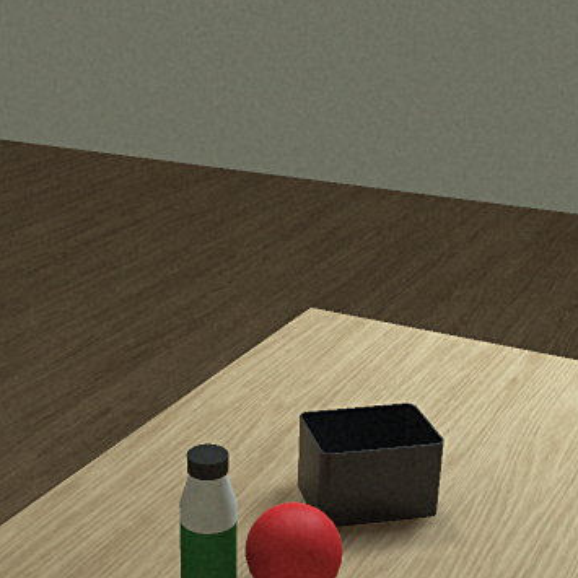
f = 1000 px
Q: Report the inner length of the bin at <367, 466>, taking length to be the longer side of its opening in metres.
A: 0.107 metres
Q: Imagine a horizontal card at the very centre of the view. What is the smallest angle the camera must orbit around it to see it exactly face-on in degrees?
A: 70 deg
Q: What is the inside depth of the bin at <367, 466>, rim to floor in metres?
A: 0.071 metres
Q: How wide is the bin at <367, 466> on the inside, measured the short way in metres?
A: 0.077 metres
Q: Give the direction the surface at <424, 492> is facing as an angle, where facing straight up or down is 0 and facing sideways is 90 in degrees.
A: 90 deg
